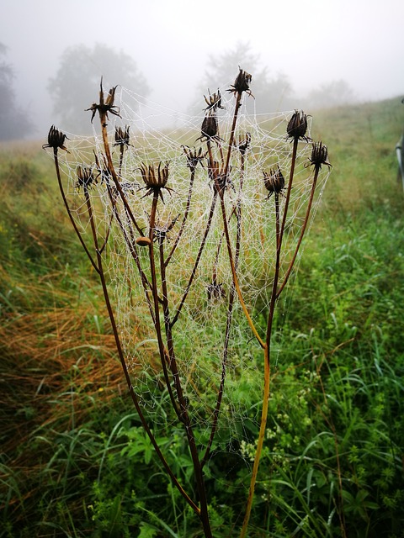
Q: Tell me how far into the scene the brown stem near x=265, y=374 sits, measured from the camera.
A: approximately 31 centimeters
